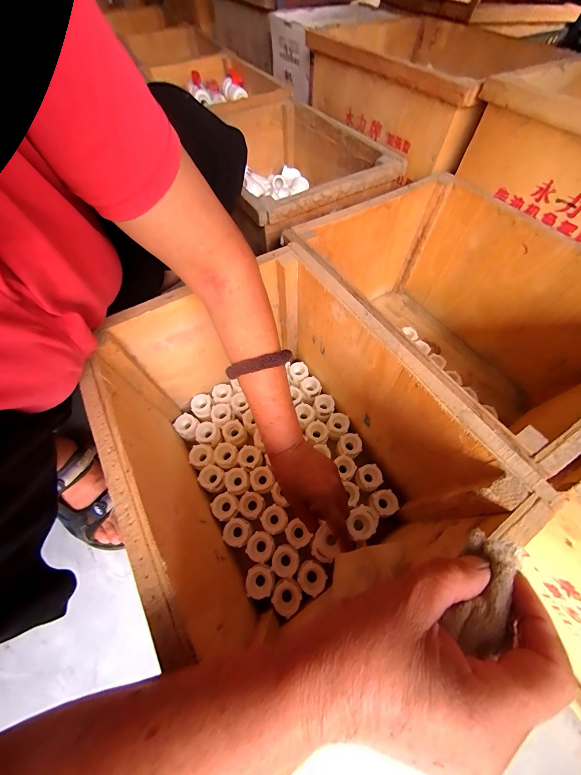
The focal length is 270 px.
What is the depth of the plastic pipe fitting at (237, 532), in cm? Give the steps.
Edges: (237, 517), (237, 548)
Real span ≈ 4.7 cm
Span in the image = 548 - 517 = 31 px
Distance from the camera = focal length * real span / span in the image = 270 * 4.7 / 31 = 40.9 cm
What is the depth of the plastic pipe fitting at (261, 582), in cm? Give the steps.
Edges: (259, 564), (259, 600)
Real span ≈ 5.0 cm
Span in the image = 600 - 564 = 36 px
Distance from the camera = focal length * real span / span in the image = 270 * 5.0 / 36 = 37.5 cm
